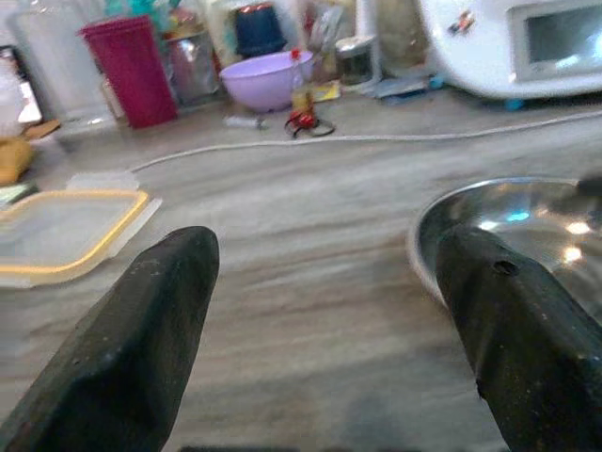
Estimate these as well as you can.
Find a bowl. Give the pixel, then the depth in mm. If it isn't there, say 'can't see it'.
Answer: column 528, row 217, 238 mm
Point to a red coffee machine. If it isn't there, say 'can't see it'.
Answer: can't see it
